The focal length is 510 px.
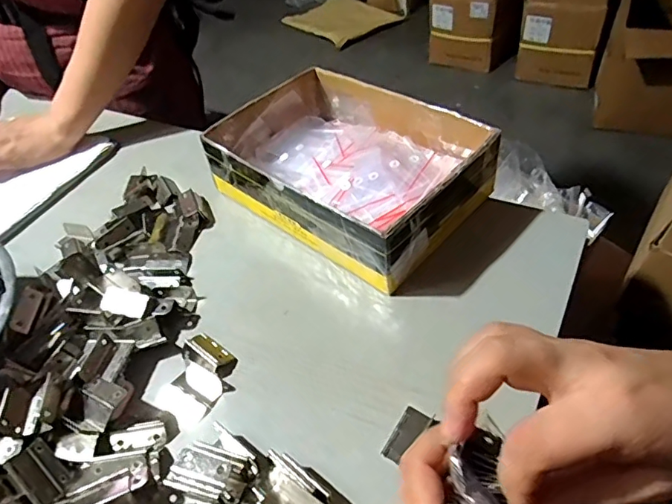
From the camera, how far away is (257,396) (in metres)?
0.395

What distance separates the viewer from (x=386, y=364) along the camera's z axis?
0.403m

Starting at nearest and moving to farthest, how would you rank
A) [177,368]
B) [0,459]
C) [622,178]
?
[0,459]
[177,368]
[622,178]

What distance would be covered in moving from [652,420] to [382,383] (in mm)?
215

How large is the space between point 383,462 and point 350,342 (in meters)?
0.101

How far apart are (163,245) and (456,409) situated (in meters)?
0.377

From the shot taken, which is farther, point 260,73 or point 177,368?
point 260,73

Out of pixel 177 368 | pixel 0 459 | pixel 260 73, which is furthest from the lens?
pixel 260 73

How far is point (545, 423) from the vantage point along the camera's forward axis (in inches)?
8.17

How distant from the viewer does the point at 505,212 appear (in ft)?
1.656

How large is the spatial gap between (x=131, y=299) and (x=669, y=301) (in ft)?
2.017

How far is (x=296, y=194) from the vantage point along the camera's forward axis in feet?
1.474

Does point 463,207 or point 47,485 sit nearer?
point 47,485

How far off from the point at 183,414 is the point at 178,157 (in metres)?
0.348

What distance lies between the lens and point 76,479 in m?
0.359

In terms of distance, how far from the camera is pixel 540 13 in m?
1.909

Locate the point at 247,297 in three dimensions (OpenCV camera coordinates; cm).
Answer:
(-8.0, 4.2, 46.4)

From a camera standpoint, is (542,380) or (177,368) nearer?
(542,380)

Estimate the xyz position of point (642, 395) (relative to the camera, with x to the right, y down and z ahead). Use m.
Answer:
(0.121, 0.057, 0.202)

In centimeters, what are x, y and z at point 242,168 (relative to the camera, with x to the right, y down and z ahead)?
(-8.9, -8.0, 48.7)

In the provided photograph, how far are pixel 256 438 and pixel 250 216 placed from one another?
0.240 meters

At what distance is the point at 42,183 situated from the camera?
612 mm

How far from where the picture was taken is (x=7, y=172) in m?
0.632
